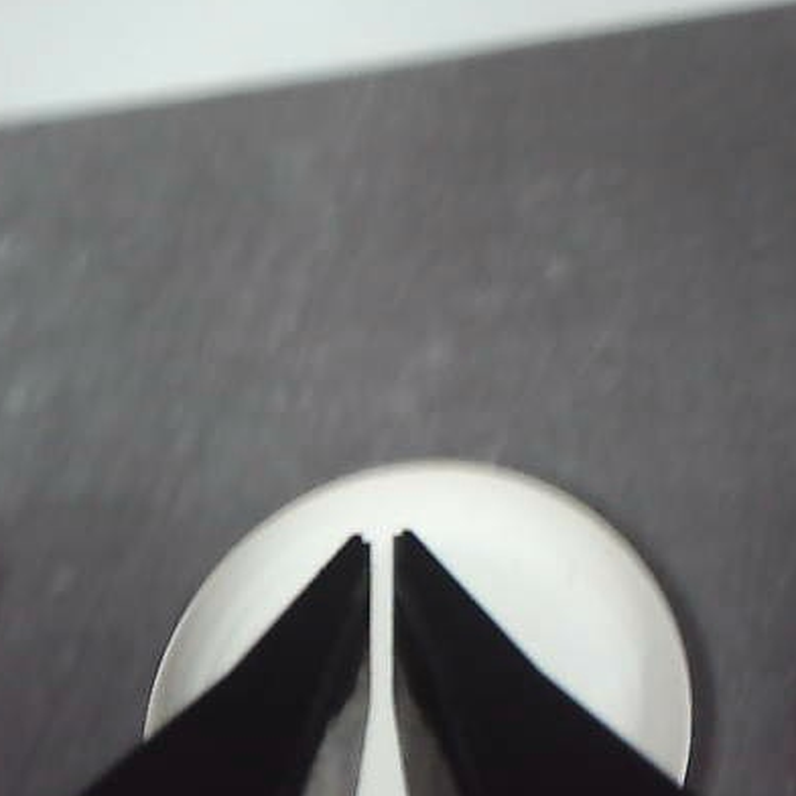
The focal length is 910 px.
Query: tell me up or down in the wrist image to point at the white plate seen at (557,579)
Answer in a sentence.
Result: In image space, the end effector points at the white plate after moving down.
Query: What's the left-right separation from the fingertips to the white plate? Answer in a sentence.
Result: The lateral shift required before the jaws line up with the white plate is 7.2 cm to the right.
